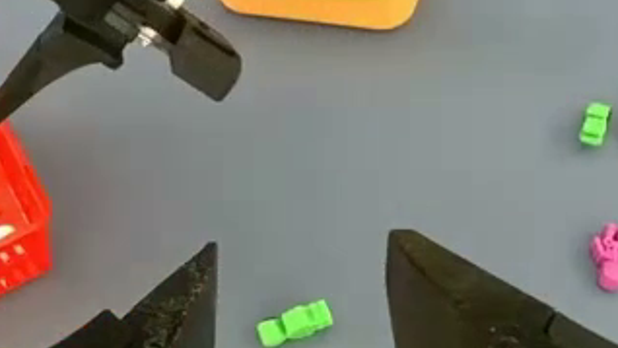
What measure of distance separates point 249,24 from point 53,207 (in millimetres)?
186

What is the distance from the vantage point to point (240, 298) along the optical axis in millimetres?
312

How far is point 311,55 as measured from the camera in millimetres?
417

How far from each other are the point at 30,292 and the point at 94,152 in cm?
9.2

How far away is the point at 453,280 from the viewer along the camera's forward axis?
8.6 centimetres

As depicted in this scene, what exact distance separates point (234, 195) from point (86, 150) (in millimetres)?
94

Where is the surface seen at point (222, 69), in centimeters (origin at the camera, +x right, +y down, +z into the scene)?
(-3.7, -4.5, 26.5)

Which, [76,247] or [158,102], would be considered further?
[158,102]

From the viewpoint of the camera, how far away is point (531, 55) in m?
0.426

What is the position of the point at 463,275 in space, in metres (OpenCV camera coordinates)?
(0.020, 0.013, 0.088)

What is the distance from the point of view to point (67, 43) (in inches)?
9.55

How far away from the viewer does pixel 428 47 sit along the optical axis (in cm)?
42.7

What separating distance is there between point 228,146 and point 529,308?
30.1cm

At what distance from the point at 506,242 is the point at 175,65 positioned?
0.637 feet

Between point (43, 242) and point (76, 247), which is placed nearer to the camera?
point (43, 242)

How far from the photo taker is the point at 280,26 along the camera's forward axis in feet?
1.422

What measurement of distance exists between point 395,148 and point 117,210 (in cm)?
16.2

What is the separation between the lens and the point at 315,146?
372mm

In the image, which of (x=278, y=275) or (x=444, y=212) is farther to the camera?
(x=444, y=212)

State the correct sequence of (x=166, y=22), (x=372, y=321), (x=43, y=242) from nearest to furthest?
(x=166, y=22) < (x=43, y=242) < (x=372, y=321)

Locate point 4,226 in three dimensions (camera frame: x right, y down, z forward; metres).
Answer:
(-0.162, 0.028, 0.318)

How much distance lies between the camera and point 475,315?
7.6 cm

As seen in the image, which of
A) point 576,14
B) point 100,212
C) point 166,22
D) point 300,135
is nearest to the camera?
point 166,22
